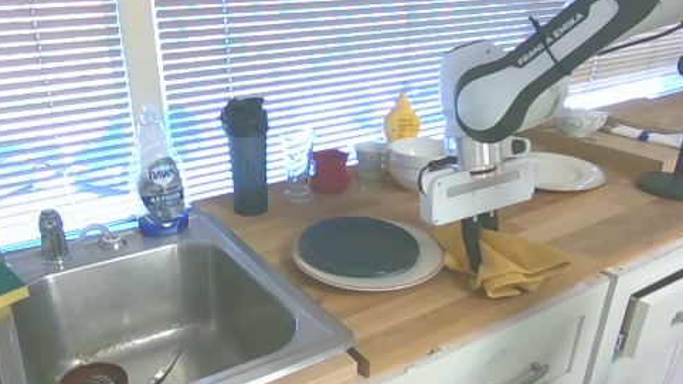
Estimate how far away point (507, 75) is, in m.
0.68
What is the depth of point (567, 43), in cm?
62.8
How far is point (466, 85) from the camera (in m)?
0.71
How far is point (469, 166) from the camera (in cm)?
83.9
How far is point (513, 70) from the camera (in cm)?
67.3
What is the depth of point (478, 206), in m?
0.87
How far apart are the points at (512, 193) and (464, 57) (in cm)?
23.3
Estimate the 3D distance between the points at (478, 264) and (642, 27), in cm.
41.6
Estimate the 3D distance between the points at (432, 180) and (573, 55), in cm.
26.2
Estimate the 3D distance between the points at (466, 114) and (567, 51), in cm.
13.2
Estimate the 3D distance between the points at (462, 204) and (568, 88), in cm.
21.4
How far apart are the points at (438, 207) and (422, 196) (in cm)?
2.9
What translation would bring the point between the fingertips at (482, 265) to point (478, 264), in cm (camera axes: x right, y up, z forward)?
-1.1, 0.3, -1.1
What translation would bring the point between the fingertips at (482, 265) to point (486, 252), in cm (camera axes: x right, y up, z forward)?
0.3, 2.1, -1.0
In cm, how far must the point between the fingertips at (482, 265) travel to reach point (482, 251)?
3.2
